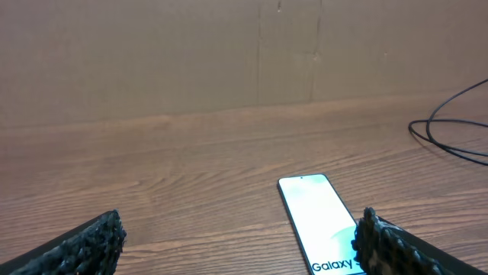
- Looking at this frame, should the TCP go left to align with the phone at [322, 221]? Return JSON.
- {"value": false}
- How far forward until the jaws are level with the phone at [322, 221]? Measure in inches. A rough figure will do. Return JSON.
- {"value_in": 6}
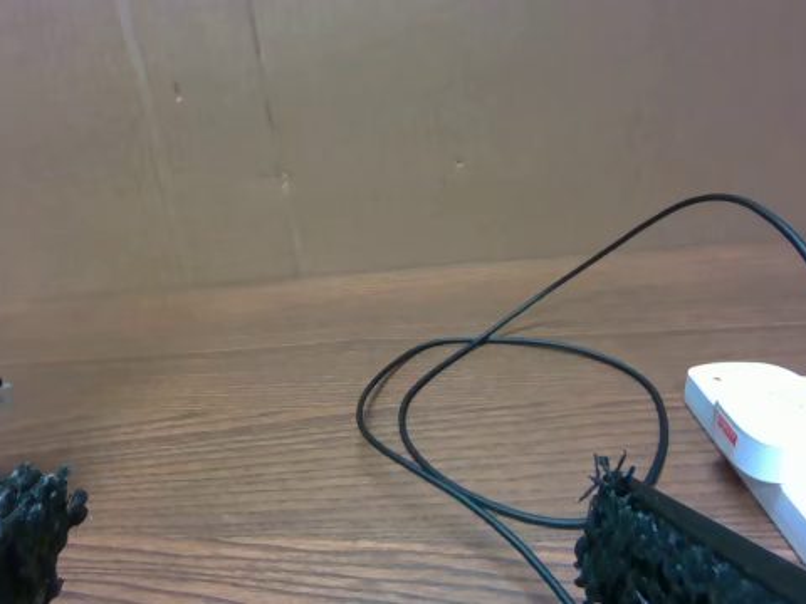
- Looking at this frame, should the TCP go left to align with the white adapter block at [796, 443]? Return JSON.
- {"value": false}
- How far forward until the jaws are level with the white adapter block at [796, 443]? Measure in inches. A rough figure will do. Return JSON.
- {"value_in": 5}
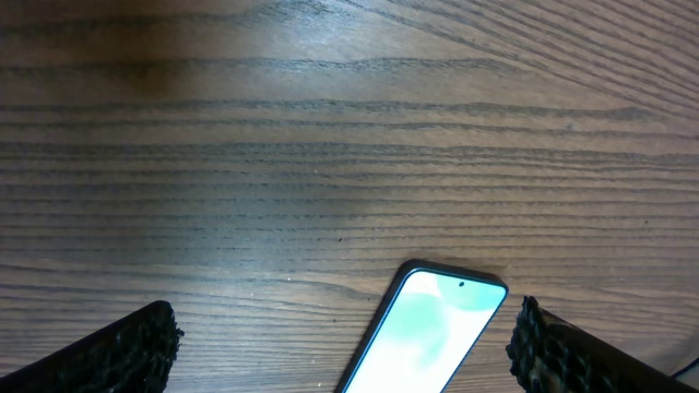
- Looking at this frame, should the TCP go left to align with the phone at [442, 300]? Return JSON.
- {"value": false}
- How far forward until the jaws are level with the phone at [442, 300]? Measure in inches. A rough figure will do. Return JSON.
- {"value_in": 3}
